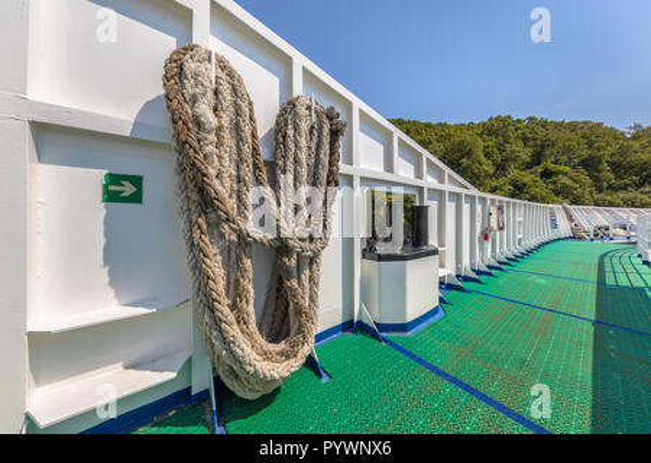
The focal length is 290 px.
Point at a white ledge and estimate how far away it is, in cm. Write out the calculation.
Location: (97, 317)
Endpoints: (28, 329), (188, 301)
Apparent size = sqrt((188 - 28)^2 + (329 - 301)^2) = 162 px
Physical size ≈ 48.7 cm
Distance = focal length * physical size / apparent size = 290 * 48.7 / 162 = 87.2 cm
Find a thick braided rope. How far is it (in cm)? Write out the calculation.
Location: (230, 210)
Endpoints: (222, 57), (271, 389)
Apparent size = sqrt((271 - 222)^2 + (389 - 57)^2) = 336 px
Physical size ≈ 121.5 cm
Distance = focal length * physical size / apparent size = 290 * 121.5 / 336 = 104.9 cm
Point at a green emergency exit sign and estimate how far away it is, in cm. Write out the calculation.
Location: (122, 188)
Endpoints: (101, 188), (141, 188)
Apparent size = 141 - 101 = 40 px
Physical size ≈ 13.0 cm
Distance = focal length * physical size / apparent size = 290 * 13.0 / 40 = 94.2 cm
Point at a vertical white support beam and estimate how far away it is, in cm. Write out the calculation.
Location: (356, 213)
Endpoints: (356, 103), (356, 320)
Apparent size = 320 - 103 = 217 px
Physical size ≈ 128.8 cm
Distance = focal length * physical size / apparent size = 290 * 128.8 / 217 = 172.1 cm
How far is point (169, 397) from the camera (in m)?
1.065
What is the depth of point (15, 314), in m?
0.802
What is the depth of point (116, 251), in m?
0.969
